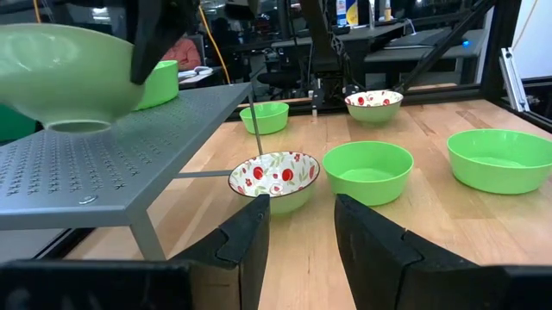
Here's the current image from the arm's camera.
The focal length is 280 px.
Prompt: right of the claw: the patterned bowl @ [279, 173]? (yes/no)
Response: no

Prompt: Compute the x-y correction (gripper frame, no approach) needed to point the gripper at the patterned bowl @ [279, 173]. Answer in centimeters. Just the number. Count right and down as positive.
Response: -1.0, 11.2

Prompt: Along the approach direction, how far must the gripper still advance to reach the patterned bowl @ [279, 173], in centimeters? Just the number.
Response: 29.7

